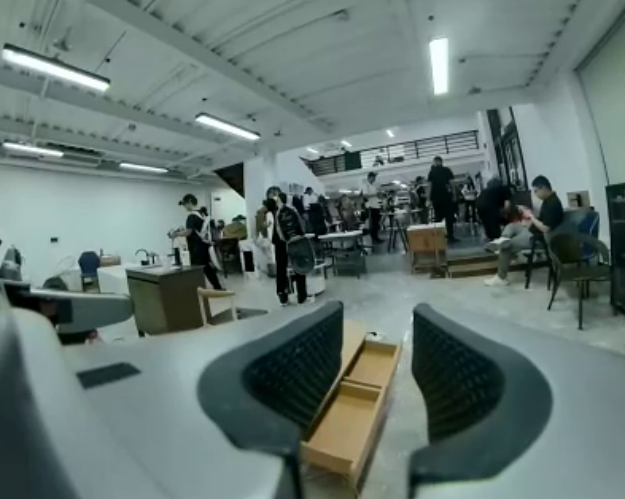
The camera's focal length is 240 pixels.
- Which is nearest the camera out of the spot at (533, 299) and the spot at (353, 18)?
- the spot at (353, 18)
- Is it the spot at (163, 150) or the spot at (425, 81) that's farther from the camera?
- the spot at (163, 150)
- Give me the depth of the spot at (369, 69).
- 232 cm
